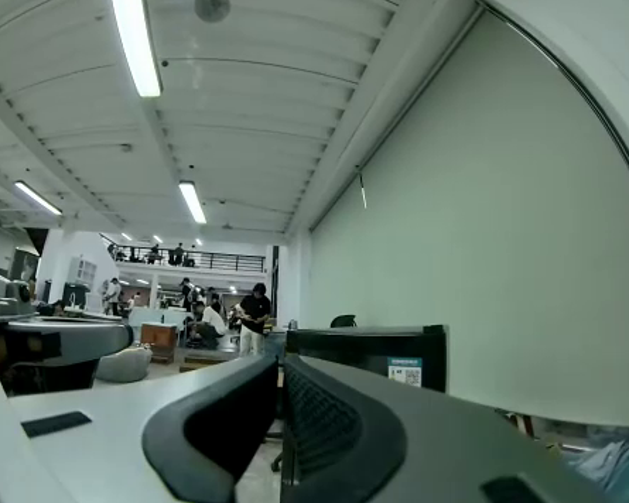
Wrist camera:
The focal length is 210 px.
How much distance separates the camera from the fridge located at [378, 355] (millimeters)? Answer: 419 mm
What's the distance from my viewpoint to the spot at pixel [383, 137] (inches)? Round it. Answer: 68 in
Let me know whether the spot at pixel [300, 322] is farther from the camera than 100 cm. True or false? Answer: true
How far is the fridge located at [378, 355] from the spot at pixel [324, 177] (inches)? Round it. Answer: 93 in
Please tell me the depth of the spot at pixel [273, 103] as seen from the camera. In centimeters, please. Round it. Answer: 172 cm
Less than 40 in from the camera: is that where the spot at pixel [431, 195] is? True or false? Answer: false
